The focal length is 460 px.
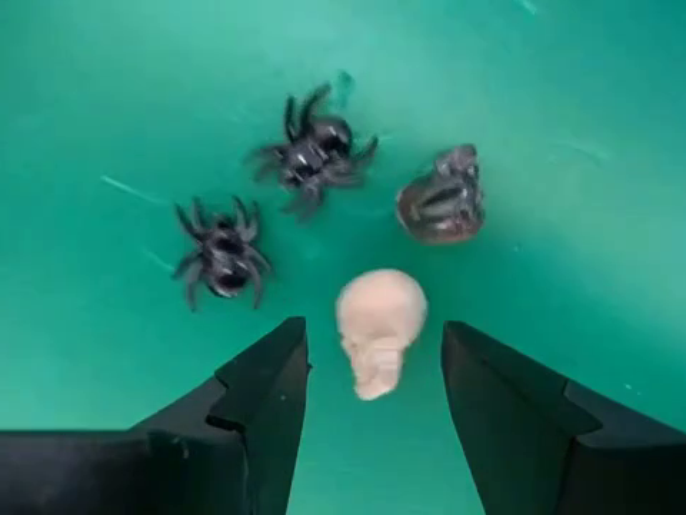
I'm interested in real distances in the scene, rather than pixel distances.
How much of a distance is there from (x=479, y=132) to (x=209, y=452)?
0.089m

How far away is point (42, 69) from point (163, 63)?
34 millimetres

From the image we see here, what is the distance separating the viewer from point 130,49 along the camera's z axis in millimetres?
113

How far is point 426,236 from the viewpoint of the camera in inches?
4.15

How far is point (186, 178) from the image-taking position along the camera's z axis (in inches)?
4.60

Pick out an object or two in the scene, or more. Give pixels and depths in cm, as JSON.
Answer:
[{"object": "green felt worktop", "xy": [16, 159], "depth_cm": 12.2}, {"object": "small cream plastic skull", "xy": [379, 329], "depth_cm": 10.5}]

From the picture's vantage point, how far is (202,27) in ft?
0.360

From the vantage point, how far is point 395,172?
0.110 meters

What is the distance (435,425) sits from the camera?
4.70 inches

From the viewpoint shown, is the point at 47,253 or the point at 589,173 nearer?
the point at 589,173

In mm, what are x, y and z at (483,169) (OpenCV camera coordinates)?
(32, -20, 107)

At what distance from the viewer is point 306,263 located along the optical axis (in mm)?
117

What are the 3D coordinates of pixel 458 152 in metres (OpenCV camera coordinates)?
(0.025, -0.023, 0.102)

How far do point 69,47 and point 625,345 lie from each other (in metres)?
0.155

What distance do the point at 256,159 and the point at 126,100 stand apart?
37 millimetres

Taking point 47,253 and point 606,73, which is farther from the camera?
point 47,253

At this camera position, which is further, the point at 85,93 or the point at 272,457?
the point at 85,93

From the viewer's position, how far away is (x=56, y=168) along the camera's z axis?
0.398 feet
